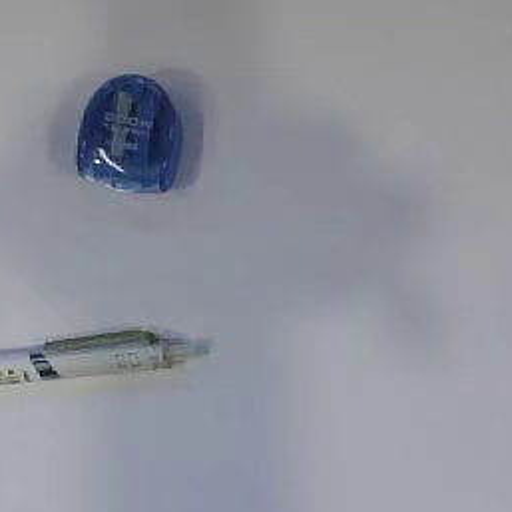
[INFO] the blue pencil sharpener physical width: 3.6 centimetres
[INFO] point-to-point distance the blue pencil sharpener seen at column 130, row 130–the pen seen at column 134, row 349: 7.9 centimetres
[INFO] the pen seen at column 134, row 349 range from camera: 36.2 centimetres
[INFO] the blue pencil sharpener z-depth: 35.4 centimetres
